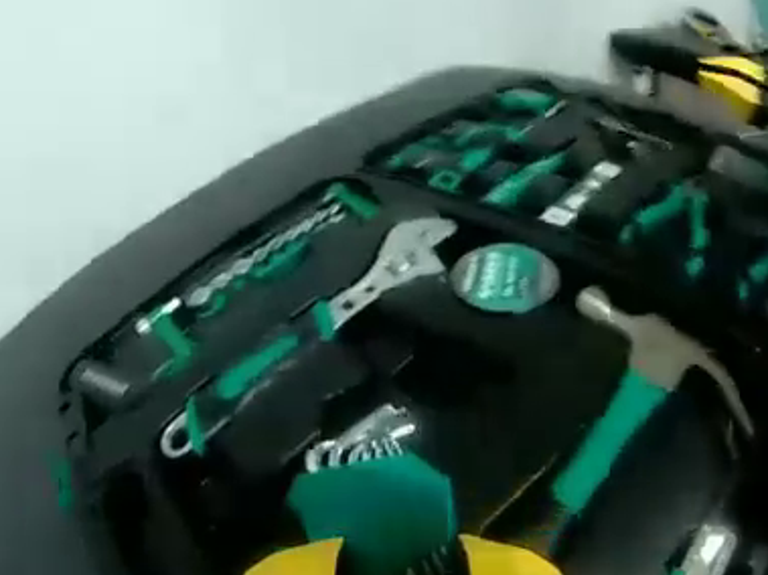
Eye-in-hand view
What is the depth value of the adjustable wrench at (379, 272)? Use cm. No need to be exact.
23 cm
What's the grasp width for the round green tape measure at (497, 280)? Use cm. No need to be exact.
6 cm
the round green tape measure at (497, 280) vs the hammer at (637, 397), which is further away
the round green tape measure
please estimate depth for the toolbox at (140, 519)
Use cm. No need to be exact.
16 cm
